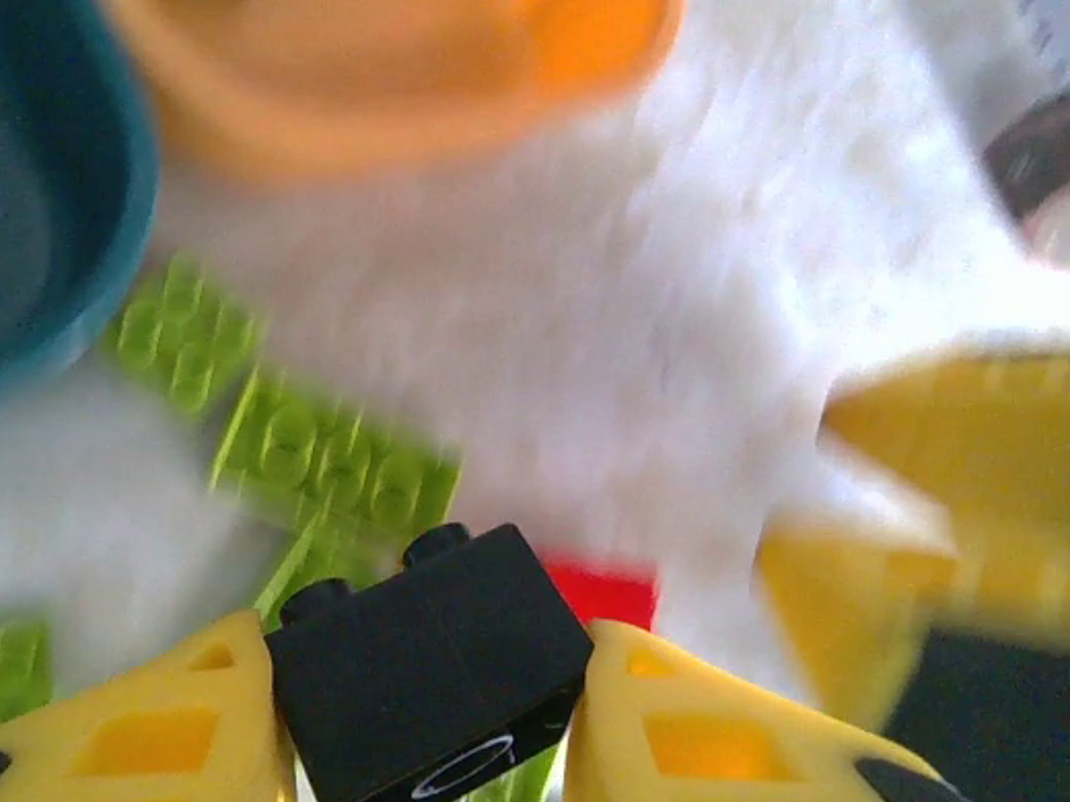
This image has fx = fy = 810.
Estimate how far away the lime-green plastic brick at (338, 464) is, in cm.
21.2
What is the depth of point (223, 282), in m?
0.230
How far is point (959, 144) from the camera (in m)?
0.382
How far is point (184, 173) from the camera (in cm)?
23.1
